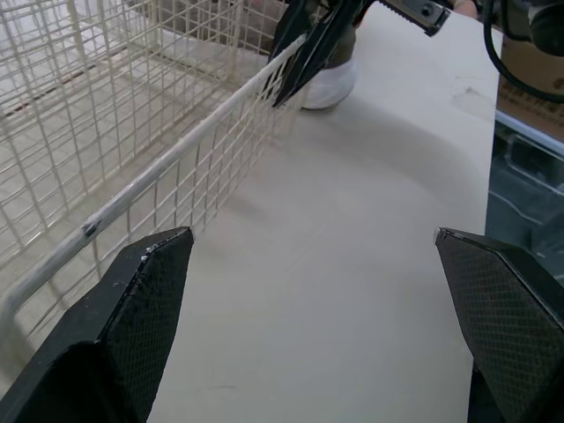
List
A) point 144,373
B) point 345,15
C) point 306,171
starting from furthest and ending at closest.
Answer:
point 306,171 → point 345,15 → point 144,373

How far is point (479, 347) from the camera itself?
79mm

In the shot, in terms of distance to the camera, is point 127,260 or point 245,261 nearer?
point 127,260

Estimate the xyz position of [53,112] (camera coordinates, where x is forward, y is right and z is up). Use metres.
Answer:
(0.273, -0.183, 0.078)

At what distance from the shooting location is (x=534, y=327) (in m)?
0.062

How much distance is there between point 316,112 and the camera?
346 millimetres

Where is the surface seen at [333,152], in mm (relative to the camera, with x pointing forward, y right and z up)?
(317, 46, 53)

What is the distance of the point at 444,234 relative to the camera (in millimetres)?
97

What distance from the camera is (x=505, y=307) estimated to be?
0.229 ft

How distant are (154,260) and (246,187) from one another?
0.658 feet

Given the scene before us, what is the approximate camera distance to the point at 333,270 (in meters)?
0.244

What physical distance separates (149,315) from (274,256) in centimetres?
17.3

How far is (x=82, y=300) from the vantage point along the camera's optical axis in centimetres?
6.2

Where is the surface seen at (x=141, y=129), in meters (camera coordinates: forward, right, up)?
(0.283, -0.116, 0.067)

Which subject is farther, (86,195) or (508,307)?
(86,195)

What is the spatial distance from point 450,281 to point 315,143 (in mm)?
239

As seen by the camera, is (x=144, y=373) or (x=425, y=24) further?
(x=425, y=24)

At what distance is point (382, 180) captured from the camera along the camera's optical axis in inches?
12.19

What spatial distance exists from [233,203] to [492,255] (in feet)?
0.665

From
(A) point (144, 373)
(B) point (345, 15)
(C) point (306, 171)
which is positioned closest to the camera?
(A) point (144, 373)

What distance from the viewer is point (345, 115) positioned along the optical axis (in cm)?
35.4

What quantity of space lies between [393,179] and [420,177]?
0.031 meters

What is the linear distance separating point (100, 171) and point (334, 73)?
22.5 cm
